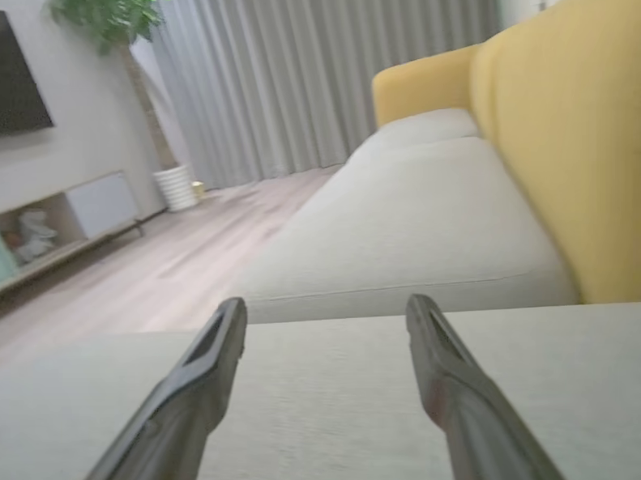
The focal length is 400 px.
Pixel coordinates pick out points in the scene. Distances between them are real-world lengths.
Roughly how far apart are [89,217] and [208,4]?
2339 mm

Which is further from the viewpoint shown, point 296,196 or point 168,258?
point 296,196

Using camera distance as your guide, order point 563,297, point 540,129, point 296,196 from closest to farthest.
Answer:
point 563,297, point 540,129, point 296,196

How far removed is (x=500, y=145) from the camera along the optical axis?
4.249 feet

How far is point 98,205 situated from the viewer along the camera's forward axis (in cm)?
263.8

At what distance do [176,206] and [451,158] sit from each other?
3030 mm

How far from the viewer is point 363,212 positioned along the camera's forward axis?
2.690 ft

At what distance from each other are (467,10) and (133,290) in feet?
10.452

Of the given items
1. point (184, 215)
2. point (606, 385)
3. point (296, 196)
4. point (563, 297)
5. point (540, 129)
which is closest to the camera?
point (606, 385)

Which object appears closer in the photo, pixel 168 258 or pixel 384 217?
pixel 384 217

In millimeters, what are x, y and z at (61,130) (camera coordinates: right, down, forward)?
(-1838, -773, 2880)

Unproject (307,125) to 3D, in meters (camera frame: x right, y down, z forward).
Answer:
(-0.123, -1.077, 3.903)

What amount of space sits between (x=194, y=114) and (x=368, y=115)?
5.827 feet

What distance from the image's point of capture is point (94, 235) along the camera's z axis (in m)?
2.578

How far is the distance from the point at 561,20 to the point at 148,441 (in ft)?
2.650

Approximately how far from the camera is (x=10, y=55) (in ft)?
8.338

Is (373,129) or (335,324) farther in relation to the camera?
(373,129)

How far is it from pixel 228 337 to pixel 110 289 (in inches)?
85.70

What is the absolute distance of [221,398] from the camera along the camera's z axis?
0.083 metres

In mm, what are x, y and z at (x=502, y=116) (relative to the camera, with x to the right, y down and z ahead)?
(554, -373, 1242)

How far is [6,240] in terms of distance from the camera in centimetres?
232.6

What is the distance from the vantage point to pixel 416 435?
25.3 centimetres

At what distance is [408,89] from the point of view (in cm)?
269.6
